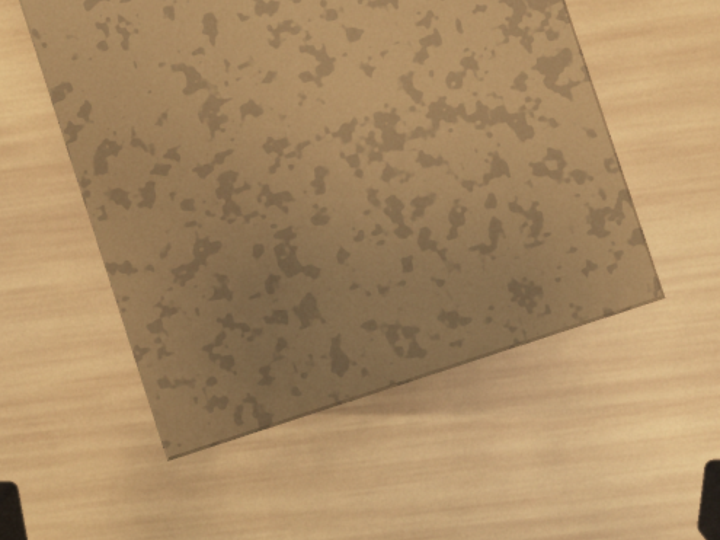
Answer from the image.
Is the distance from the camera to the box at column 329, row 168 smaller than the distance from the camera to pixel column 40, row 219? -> Yes
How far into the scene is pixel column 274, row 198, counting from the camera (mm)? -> 145 millimetres
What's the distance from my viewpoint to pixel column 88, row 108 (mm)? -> 147 millimetres
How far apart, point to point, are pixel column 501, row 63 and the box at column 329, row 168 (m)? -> 0.039 metres
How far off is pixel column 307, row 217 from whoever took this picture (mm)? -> 145 millimetres
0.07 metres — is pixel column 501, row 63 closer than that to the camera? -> No
